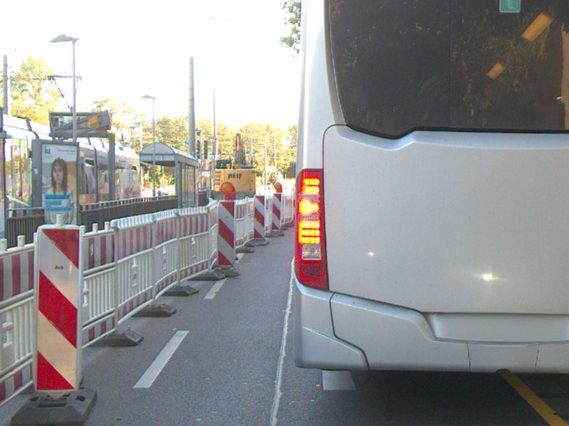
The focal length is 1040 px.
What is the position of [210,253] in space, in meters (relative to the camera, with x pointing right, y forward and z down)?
(-1.15, 16.55, 0.61)

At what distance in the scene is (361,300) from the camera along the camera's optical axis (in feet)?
19.9

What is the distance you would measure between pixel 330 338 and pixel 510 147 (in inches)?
59.4

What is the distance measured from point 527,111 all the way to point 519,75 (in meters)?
0.20

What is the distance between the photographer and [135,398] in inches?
293

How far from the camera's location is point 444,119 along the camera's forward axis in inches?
235

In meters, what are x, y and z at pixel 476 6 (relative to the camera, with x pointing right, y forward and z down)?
(1.11, 5.93, -1.15)

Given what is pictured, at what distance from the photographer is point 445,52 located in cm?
594

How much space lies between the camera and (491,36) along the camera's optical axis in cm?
594

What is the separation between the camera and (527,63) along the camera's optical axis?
19.3 ft

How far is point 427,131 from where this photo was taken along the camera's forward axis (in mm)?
6612

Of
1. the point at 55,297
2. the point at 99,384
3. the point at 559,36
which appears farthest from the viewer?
the point at 99,384

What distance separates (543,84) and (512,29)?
14.1 inches

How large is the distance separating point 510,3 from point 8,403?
3.89 m

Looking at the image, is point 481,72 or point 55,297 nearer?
point 481,72

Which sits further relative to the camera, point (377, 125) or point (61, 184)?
point (61, 184)

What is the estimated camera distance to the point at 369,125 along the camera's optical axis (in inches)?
239

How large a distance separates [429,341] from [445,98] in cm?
136

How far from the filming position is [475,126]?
19.7 feet

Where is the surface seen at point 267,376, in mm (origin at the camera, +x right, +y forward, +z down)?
(-124, 8142, 1212)

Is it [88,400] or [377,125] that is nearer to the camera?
[377,125]

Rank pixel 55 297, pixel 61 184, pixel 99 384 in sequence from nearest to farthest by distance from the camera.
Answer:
pixel 55 297
pixel 99 384
pixel 61 184

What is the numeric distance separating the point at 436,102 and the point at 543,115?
2.08 ft
